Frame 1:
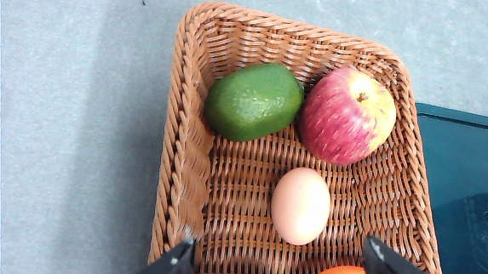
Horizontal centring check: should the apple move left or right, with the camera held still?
left

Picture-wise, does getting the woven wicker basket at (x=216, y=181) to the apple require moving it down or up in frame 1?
up

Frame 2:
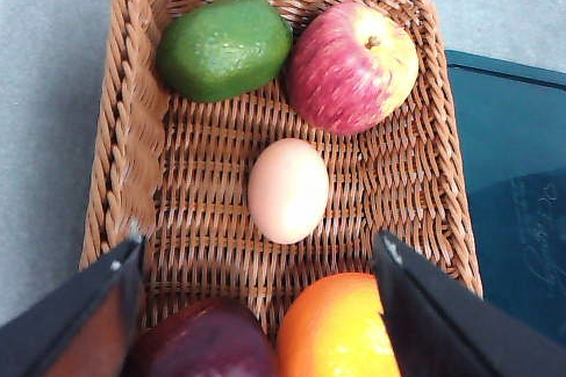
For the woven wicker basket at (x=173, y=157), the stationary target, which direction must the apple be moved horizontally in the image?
left

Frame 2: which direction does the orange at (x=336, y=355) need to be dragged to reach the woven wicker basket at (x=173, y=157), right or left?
left

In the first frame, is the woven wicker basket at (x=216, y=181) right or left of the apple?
left

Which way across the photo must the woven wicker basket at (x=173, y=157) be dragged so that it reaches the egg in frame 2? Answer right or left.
right

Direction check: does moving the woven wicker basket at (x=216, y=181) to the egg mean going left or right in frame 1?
right

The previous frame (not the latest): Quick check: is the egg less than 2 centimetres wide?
no

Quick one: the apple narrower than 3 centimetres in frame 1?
no

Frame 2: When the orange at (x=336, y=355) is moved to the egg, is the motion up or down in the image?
up

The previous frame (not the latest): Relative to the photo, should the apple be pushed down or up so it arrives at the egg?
down

